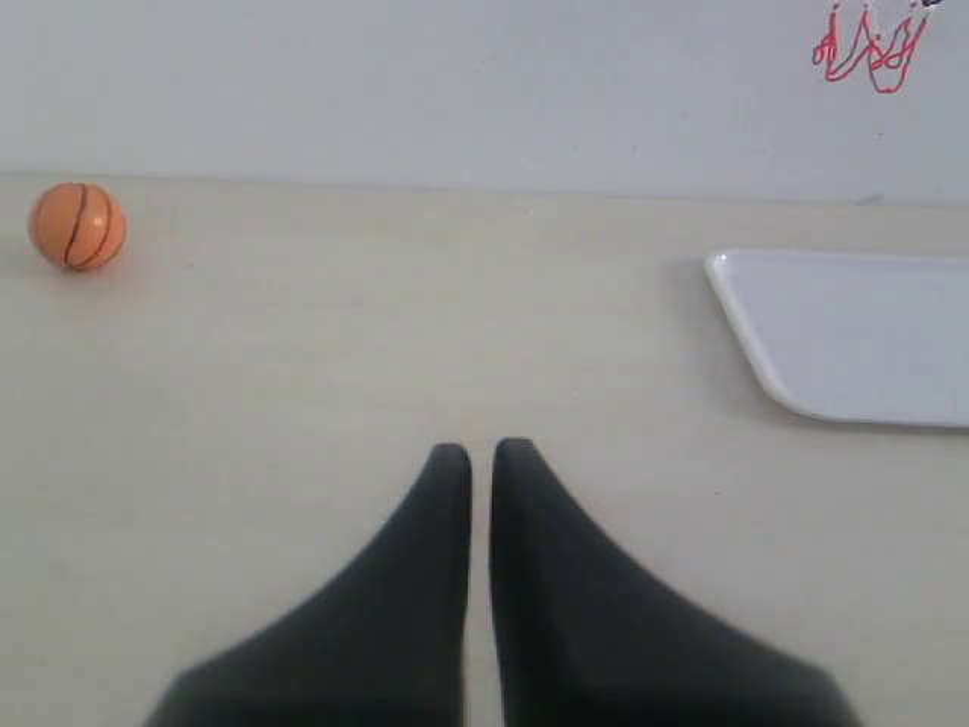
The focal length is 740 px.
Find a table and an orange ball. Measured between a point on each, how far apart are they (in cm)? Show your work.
Table: pixel (379, 347), depth ≈ 46.9 cm
Orange ball: pixel (79, 226), depth ≈ 49.6 cm
Offset across the image ≈ 21.5 cm
Depth offset = 49.6 − 46.9 = 2.7 cm
Straight-line distance = √(offset across the image² + depth offset²) = √(21.5² + 2.7²) = 21.7 cm
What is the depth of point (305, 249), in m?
0.577
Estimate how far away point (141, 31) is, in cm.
60.8
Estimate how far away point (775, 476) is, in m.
0.388
